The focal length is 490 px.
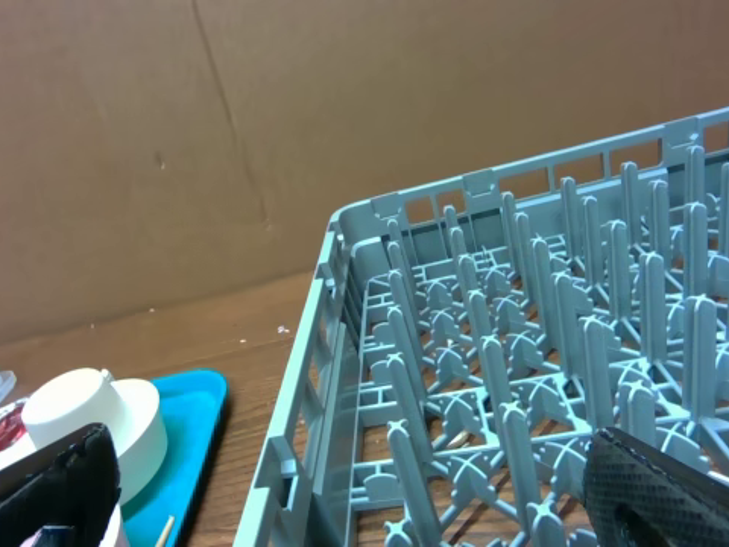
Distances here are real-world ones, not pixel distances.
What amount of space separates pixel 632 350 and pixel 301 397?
0.253m

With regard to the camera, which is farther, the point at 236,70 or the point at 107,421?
the point at 236,70

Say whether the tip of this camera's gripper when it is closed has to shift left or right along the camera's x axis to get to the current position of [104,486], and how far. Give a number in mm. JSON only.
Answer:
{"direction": "left", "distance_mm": 45}

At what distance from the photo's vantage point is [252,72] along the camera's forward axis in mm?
548

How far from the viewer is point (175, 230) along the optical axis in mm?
637

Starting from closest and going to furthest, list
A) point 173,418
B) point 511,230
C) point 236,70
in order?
point 173,418, point 511,230, point 236,70

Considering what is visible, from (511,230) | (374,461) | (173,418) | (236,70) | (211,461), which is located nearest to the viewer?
(374,461)

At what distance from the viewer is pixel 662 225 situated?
1.308 ft

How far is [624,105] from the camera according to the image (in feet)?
1.844

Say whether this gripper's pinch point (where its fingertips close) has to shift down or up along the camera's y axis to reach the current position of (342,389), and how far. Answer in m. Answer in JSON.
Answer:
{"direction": "down", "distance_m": 0.047}

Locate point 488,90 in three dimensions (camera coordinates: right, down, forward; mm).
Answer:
(139, -206, 555)

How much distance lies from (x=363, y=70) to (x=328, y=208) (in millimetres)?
168

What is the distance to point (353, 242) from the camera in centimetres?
50.0

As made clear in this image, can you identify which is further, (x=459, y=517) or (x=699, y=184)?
(x=699, y=184)

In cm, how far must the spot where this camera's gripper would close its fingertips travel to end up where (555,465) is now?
21.3

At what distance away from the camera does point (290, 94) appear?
1.833ft

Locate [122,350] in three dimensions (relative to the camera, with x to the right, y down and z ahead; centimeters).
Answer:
(-30.2, 9.6, 60.3)

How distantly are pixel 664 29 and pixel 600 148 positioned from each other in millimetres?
199

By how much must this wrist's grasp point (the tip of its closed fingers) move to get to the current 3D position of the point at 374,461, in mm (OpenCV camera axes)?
(10, 94, 243)

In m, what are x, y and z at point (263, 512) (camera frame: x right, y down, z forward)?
(-0.040, 0.095, 0.194)

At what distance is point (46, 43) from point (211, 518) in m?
0.535

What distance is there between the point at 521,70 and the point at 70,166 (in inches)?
21.65

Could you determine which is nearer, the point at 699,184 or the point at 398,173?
the point at 699,184

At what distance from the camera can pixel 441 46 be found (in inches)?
21.07

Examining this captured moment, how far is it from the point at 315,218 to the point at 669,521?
0.574m

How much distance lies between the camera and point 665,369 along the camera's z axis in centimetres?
32.8

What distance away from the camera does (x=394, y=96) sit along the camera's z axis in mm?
559
